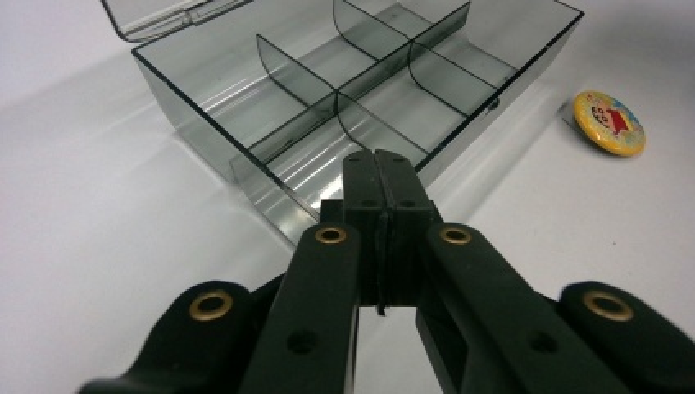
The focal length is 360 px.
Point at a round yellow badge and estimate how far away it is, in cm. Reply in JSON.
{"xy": [608, 123], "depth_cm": 19.1}
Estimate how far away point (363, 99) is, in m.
0.198
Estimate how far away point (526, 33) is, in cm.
20.7
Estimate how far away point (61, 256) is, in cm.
14.4
